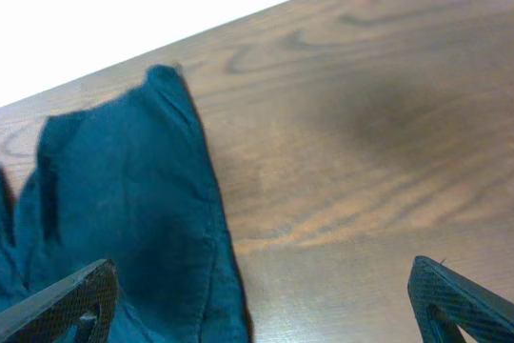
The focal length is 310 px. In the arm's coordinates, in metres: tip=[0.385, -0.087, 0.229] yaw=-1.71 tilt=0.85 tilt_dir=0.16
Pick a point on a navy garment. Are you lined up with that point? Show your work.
Navy garment: at (118, 203)
Spot straight below the gripper: (338, 289)
Gap right in the image ≈ -0.286 m
Gap up in the image ≈ 0.107 m
Image right, in the arm's axes = (cos(yaw), sin(yaw)) = (cos(-1.71), sin(-1.71)) = (-0.139, -0.990)
Image up, in the arm's axes = (-sin(yaw), cos(yaw)) = (0.990, -0.139)
Move = gap right × image right + gap up × image up = -0.286 × (-0.139, -0.990) + 0.107 × (0.990, -0.139) = (0.146, 0.268) m
New position = tip + move = (0.385, -0.087) + (0.146, 0.268) = (0.531, 0.181) m
Distance to move = √(0.146² + 0.268²) = 0.305 m
Lined up (within 0.02 m)? 0.305 ≥ 0.02, so no
